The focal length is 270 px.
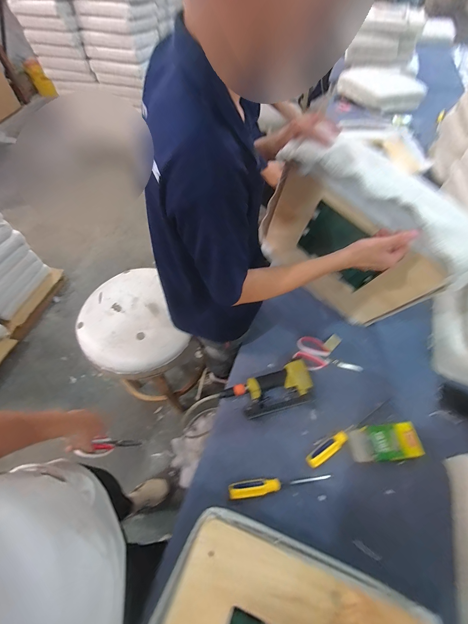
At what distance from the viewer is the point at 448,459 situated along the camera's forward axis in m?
0.67

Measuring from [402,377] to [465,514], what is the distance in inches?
12.59

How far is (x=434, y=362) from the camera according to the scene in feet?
2.66

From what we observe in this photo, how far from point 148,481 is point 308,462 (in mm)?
999

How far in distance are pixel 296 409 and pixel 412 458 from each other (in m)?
0.29

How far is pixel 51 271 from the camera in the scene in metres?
1.97

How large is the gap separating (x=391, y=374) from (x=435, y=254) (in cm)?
41.2

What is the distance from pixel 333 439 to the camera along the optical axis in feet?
2.22

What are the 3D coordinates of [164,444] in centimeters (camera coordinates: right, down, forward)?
(-38.7, 73.4, 147.5)

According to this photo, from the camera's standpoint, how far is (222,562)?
1.664 feet

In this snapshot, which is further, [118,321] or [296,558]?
[118,321]

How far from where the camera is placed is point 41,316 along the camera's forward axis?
188.8cm

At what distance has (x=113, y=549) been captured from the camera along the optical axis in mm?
451

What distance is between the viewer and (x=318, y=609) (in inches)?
18.46

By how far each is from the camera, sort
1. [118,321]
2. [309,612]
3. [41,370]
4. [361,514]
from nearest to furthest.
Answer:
1. [309,612]
2. [361,514]
3. [118,321]
4. [41,370]

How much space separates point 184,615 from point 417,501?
54.1 cm

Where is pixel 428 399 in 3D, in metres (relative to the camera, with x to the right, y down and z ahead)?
(0.557, 0.250, 0.759)

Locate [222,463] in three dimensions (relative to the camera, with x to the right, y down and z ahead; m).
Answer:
(-0.029, 0.381, 0.667)

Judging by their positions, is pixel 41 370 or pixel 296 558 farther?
pixel 41 370

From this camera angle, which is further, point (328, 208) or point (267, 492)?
point (328, 208)

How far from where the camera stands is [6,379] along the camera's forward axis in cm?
165.0

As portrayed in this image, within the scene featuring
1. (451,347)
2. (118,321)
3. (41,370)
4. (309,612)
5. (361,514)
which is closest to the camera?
(309,612)

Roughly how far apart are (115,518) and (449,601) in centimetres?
68.8
